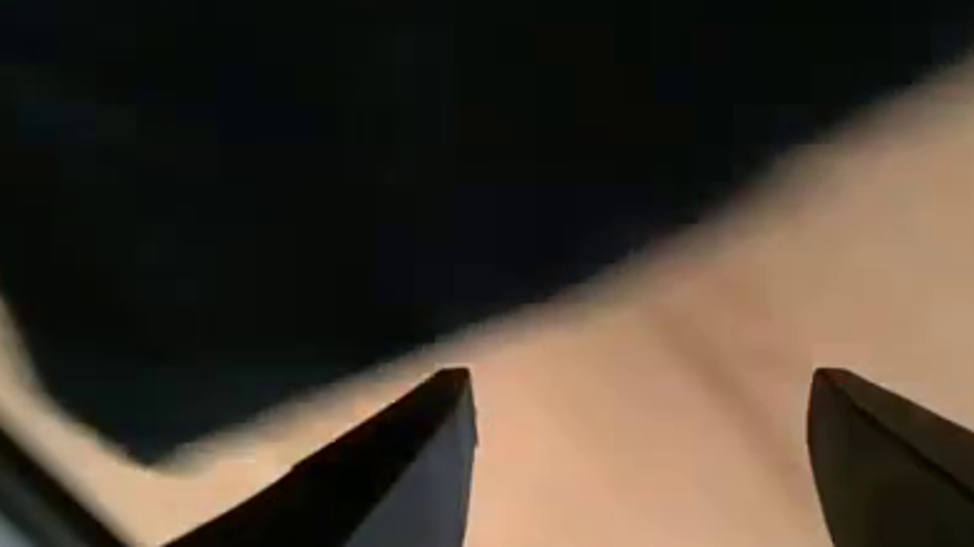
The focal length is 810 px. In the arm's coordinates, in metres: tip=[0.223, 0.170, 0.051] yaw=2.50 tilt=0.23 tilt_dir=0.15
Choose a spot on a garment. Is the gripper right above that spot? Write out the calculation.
Garment: at (316, 78)
Spot straight below the gripper: (673, 218)
Gap right in the image ≈ -0.072 m
Gap up in the image ≈ 0.024 m
Image right, in the arm's axes = (cos(yaw), sin(yaw)) = (cos(2.50), sin(2.50)) = (-0.801, 0.598)
Image up, in the arm's axes = (-sin(yaw), cos(yaw)) = (-0.598, -0.801)
Move = gap right · image right + gap up · image up = -0.072 · (-0.801, 0.598) + 0.024 · (-0.598, -0.801) = (0.043, -0.062) m
New position = tip + move = (0.223, 0.170) + (0.043, -0.062) = (0.266, 0.108) m
Length of the move = √(0.043² + (-0.062)²) = 0.075 m
Lined up (within 0.02 m)? 0.075 ≥ 0.02, so no
